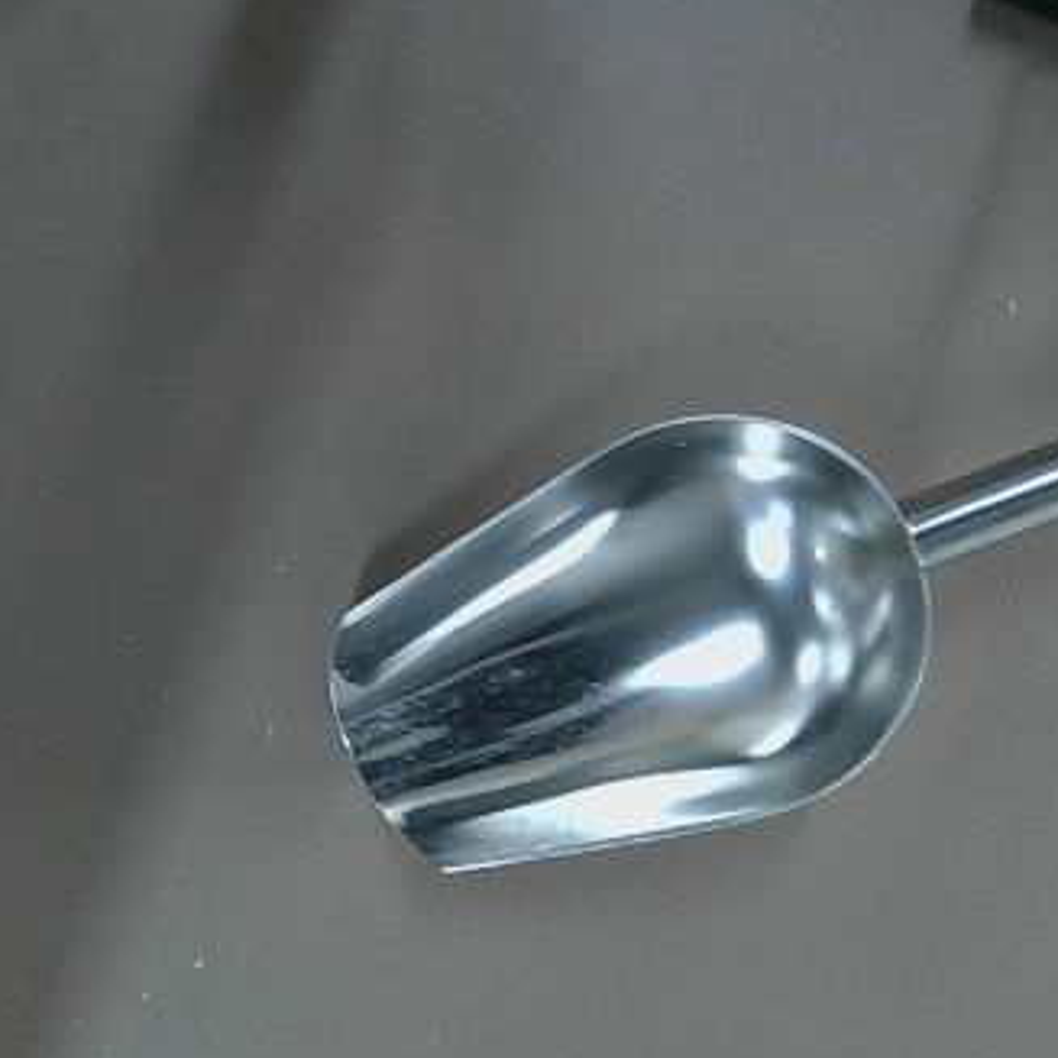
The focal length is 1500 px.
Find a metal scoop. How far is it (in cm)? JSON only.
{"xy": [651, 639], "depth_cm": 36.4}
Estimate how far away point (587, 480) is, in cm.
36.4
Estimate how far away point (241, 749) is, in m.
0.389
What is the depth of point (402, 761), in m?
0.379
